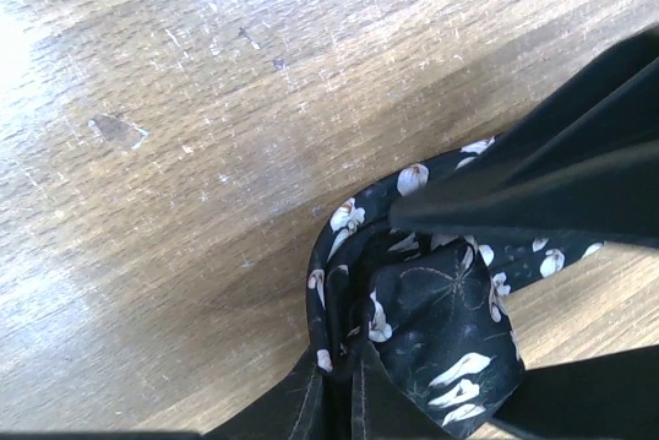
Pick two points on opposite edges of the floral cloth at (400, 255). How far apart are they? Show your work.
Actual span ≈ 6.3 cm
Edge pixels: (333, 215), (510, 321)
Apparent span = √((510 − 333)² + (321 − 215)²) = 206 px
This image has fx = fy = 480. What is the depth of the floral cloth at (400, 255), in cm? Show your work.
Depth = focal length × actual span ÷ apparent span = 480 × 6.3 ÷ 206 = 14.7 cm
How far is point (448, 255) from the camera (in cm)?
13.9
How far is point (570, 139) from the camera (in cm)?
10.9
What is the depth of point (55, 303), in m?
0.128
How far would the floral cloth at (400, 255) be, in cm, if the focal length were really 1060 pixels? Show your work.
Depth = focal length × actual span ÷ apparent span = 1060 × 6.3 ÷ 206 = 32.4 cm
